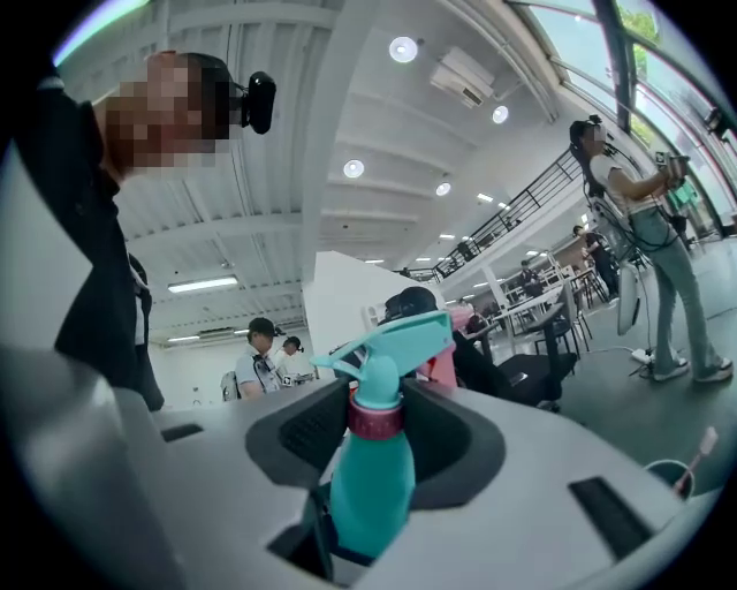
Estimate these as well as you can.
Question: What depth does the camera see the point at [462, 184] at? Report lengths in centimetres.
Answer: 522.1 centimetres

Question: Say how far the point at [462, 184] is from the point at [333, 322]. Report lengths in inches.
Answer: 244.3 inches

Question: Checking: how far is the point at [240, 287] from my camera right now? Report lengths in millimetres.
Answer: 3125 millimetres

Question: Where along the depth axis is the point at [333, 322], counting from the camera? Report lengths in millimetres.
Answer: 3404 millimetres

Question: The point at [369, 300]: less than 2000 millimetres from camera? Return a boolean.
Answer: false

